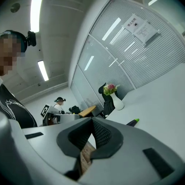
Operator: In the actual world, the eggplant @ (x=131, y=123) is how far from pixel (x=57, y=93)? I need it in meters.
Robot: 3.969
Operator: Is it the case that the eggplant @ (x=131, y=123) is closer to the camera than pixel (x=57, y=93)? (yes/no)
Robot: yes
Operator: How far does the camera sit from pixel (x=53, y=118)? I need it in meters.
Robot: 0.193
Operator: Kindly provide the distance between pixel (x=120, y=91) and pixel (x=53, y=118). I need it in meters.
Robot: 1.168
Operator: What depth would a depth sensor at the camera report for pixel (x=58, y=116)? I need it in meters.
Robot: 0.193
